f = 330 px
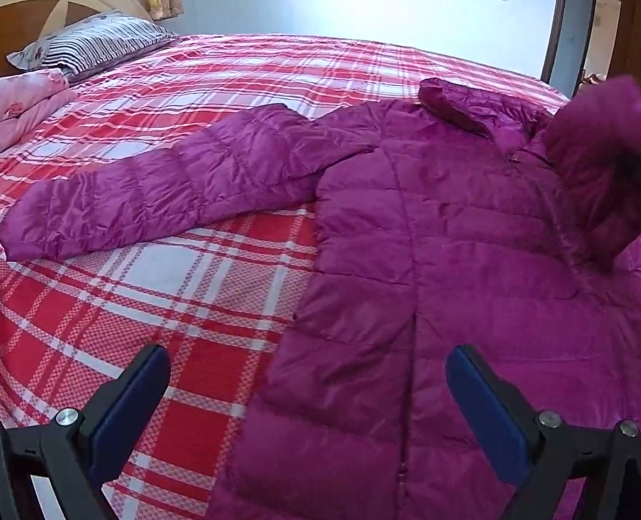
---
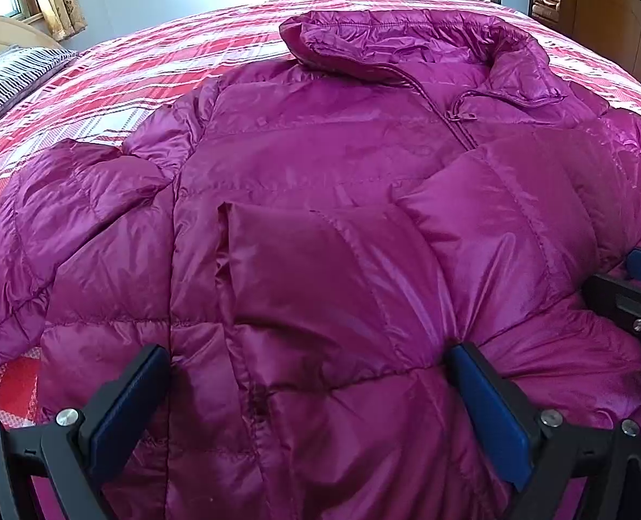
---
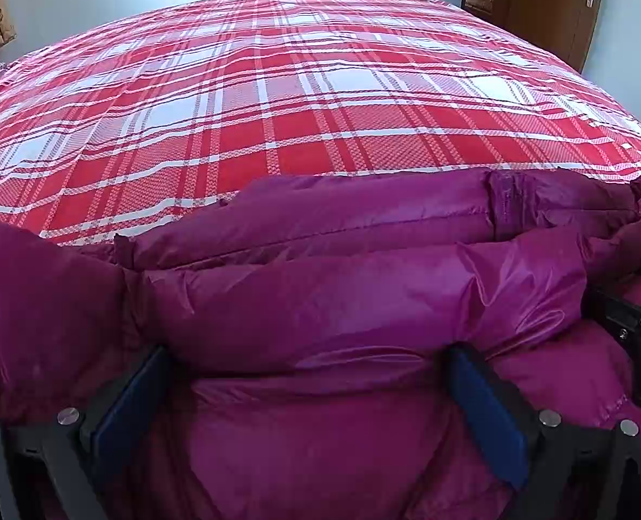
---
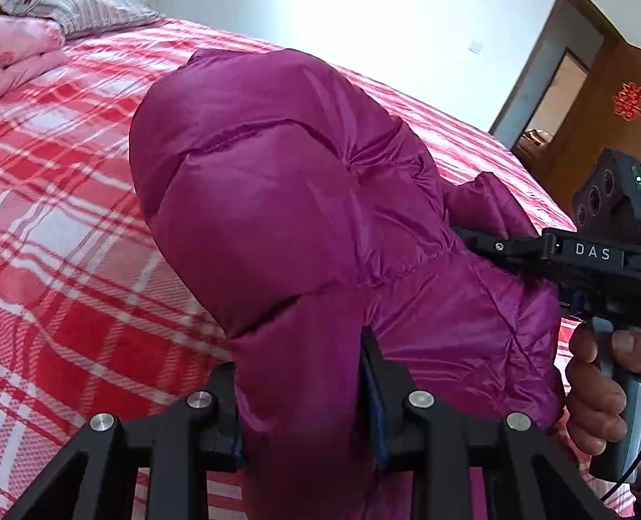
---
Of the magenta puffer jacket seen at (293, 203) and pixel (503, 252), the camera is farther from pixel (503, 252).
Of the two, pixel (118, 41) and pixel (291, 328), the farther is pixel (118, 41).
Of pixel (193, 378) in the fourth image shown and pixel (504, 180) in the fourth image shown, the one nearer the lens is pixel (193, 378) in the fourth image shown.
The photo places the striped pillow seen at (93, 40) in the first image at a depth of 67.3 cm.
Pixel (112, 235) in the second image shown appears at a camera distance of 13.2 cm.
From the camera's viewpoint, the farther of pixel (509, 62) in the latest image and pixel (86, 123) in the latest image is pixel (509, 62) in the latest image.
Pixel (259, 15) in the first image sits 174.5 cm from the camera.
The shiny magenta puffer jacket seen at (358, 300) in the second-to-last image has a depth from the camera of 9.9 cm.
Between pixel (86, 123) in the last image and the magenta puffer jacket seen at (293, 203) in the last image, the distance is 39.1 cm.
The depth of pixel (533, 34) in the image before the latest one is 161.6 cm.
